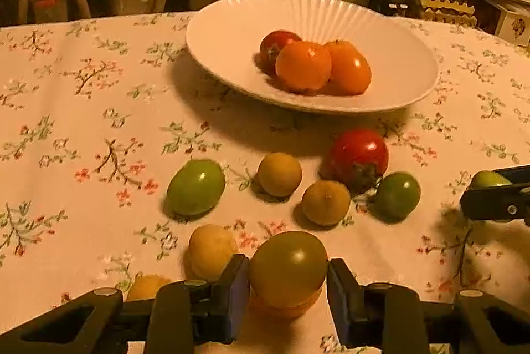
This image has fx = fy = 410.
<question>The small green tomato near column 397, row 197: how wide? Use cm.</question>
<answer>2.6 cm</answer>
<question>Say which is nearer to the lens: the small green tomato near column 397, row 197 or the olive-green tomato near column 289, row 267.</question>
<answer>The olive-green tomato, I think.</answer>
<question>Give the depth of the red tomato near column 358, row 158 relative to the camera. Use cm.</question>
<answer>24.7 cm.</answer>
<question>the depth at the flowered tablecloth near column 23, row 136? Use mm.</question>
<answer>It's roughly 254 mm from the lens.</answer>
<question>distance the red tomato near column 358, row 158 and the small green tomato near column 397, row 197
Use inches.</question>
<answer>Estimated: 1.3 in.</answer>
